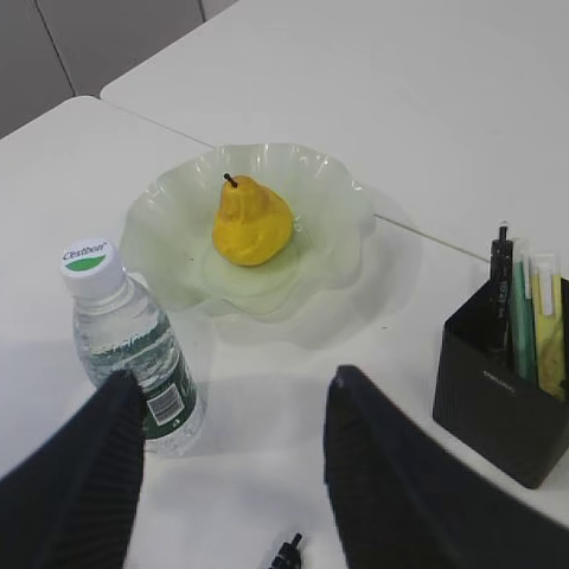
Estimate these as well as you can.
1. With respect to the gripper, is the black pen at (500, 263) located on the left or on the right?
Right
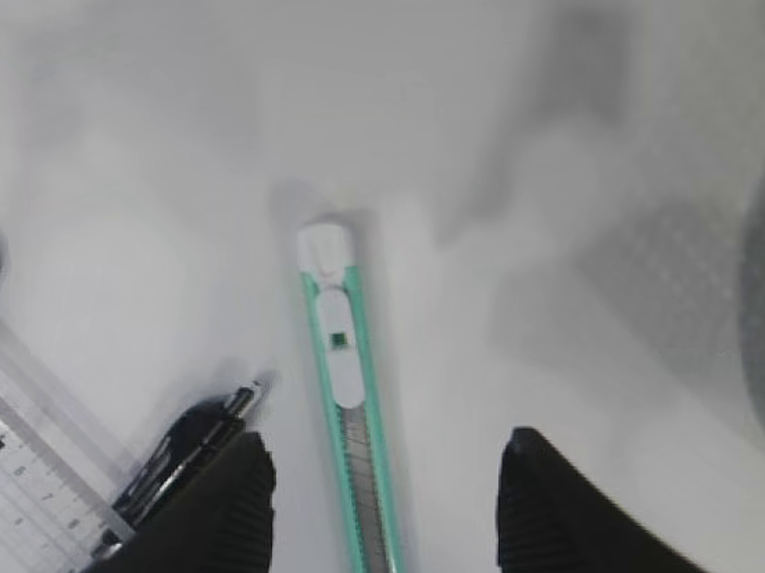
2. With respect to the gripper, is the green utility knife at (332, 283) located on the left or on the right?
Left
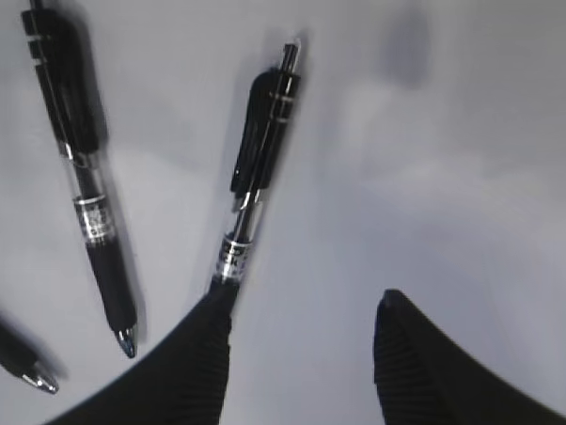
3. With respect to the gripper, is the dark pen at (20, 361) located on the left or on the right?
Left
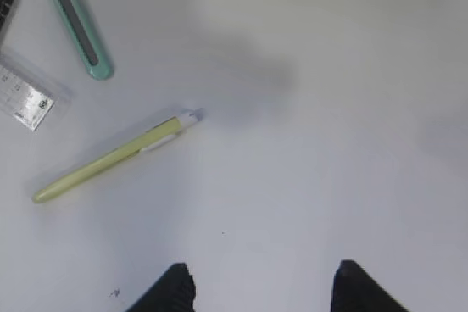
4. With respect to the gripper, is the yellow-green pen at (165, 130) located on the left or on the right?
Left
